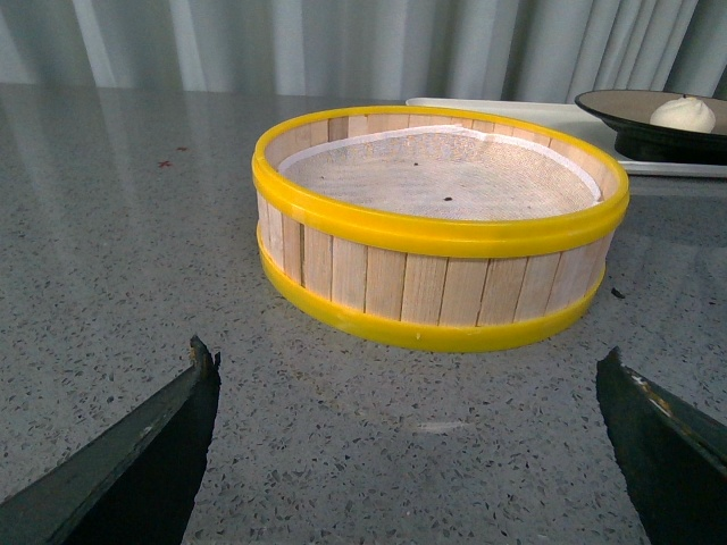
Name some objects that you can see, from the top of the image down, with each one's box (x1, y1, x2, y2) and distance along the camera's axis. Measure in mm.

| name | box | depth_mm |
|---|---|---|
| white bun | [650, 97, 716, 133] | 435 |
| yellow wooden round basket | [252, 106, 629, 352] | 188 |

